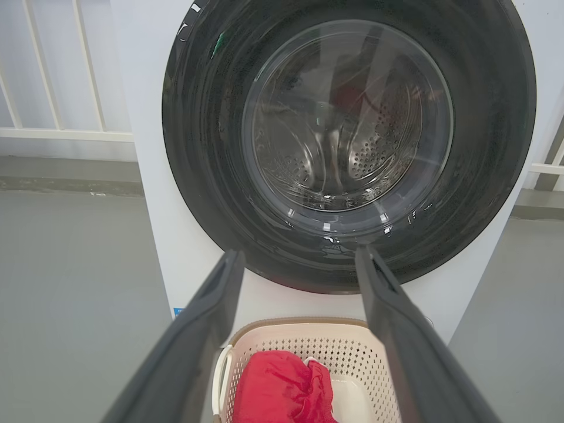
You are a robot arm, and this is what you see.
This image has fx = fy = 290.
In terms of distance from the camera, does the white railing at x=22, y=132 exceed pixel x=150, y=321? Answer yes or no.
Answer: yes
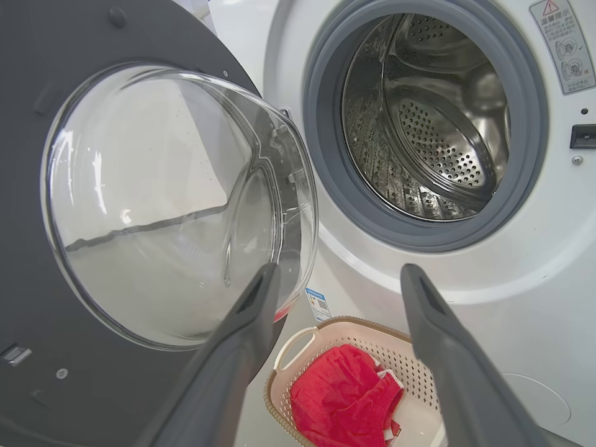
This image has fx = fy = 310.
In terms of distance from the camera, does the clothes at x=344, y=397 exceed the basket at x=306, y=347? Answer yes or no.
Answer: no
